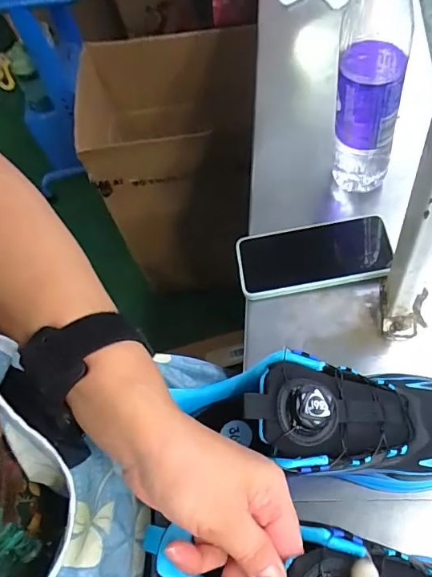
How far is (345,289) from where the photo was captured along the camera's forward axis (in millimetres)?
458

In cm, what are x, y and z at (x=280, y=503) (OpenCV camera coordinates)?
(3.7, 12.3, 23.1)

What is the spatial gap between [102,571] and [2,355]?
136mm

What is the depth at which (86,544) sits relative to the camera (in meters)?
0.236

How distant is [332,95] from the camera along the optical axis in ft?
2.256

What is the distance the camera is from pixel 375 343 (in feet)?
1.357

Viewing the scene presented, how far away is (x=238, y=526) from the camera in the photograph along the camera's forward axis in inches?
8.54

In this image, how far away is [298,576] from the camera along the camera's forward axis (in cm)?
22.0

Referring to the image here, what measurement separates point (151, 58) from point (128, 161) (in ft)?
0.995

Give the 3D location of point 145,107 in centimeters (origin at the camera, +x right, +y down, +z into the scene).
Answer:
(-13.8, -39.3, 119.0)

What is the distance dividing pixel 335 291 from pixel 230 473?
278 millimetres

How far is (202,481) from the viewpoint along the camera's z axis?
21.7 centimetres

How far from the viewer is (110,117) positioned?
122.1 centimetres

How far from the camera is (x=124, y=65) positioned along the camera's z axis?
45.48 inches

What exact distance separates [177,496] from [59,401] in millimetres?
89

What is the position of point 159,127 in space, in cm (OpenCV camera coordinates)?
(-10.7, -35.5, 119.4)
